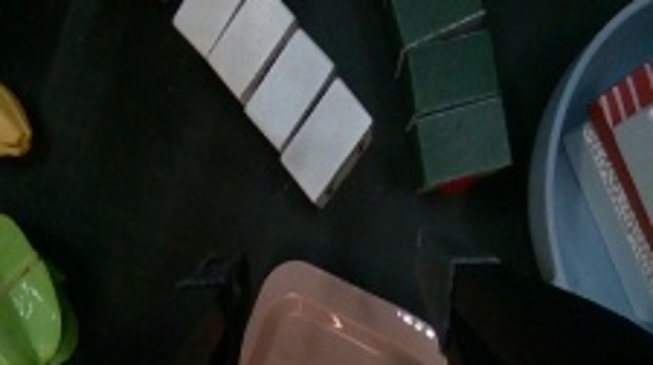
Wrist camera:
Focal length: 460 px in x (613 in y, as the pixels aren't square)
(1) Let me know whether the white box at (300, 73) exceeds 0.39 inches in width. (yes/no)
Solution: yes
